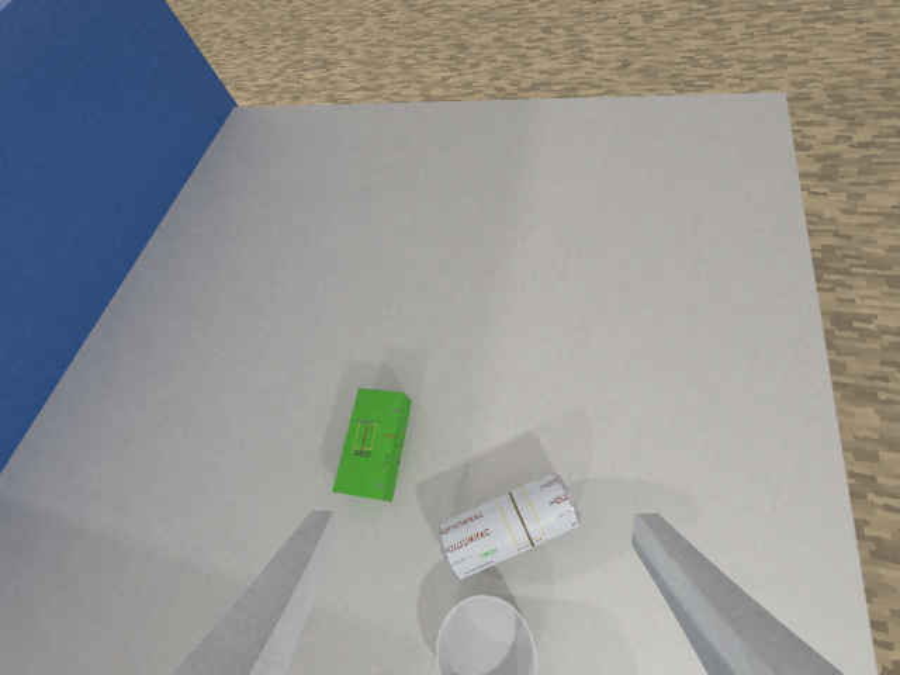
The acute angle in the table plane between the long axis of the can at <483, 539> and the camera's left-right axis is 22°.
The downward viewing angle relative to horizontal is 63°.
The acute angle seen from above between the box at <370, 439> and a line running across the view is 81°.
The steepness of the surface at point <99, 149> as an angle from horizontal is 90°.
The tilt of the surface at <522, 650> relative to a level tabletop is 0°.
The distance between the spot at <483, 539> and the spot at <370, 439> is 160 mm.
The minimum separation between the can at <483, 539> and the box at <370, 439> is 65 mm.
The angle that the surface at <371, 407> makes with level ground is 0°.
